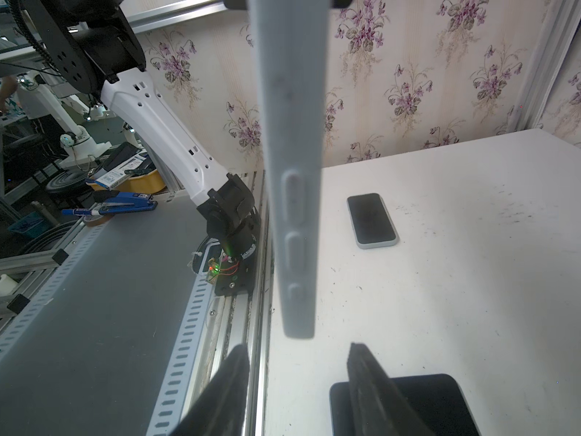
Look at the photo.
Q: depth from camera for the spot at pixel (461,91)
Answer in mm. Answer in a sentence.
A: The camera is 636 mm from the spot at pixel (461,91).
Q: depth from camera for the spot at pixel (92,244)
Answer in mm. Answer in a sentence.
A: The camera is 636 mm from the spot at pixel (92,244).
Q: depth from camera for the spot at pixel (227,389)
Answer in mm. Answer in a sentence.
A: The camera is 70 mm from the spot at pixel (227,389).
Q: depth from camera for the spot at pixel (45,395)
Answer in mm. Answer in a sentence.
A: The camera is 374 mm from the spot at pixel (45,395).
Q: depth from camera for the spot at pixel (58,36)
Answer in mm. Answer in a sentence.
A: The camera is 300 mm from the spot at pixel (58,36).
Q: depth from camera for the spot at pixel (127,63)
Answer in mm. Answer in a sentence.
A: The camera is 344 mm from the spot at pixel (127,63).
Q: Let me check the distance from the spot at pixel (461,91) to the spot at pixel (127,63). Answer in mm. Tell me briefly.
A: Looks like 750 mm.
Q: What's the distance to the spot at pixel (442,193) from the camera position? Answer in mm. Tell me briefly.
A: Estimated at 521 mm.
